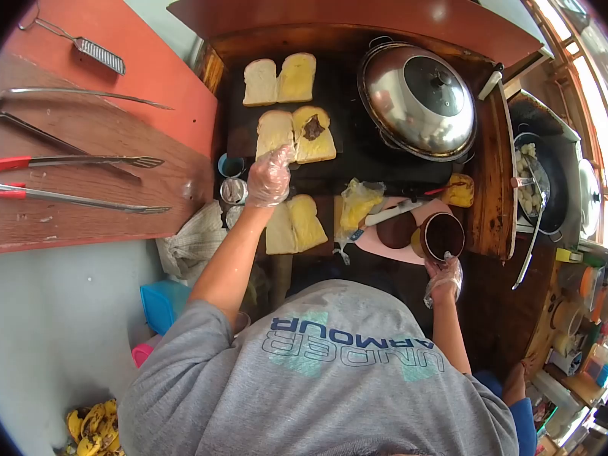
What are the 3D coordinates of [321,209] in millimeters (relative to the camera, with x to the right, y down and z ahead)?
(51, -52, 673)

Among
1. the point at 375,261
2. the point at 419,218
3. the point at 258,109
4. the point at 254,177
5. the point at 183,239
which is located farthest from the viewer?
the point at 375,261

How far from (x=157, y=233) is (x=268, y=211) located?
238 mm

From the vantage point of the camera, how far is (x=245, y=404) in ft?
0.537

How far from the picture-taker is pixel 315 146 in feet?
1.733

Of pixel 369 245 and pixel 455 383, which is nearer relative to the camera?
pixel 455 383

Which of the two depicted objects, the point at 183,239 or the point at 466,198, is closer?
the point at 183,239

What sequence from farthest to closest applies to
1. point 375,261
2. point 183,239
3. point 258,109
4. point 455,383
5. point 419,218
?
point 375,261 → point 419,218 → point 258,109 → point 183,239 → point 455,383

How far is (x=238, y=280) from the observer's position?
41.0cm

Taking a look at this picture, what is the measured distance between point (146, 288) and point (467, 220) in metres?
0.947

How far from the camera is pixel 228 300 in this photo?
38.7 centimetres

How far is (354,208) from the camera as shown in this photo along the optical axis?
643 mm

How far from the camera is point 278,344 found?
24.5 centimetres

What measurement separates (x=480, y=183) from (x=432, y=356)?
1.814ft

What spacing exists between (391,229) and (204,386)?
622mm

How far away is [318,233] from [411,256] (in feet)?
0.969

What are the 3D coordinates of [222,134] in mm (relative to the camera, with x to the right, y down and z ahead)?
(-239, -274, 617)

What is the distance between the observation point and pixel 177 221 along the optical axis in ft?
1.560

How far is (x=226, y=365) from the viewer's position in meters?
0.211

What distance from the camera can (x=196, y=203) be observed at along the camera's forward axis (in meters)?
0.561

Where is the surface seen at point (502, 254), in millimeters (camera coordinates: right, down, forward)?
(491, 62, 423)

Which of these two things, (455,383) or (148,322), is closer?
(455,383)

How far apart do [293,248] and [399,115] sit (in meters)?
0.458
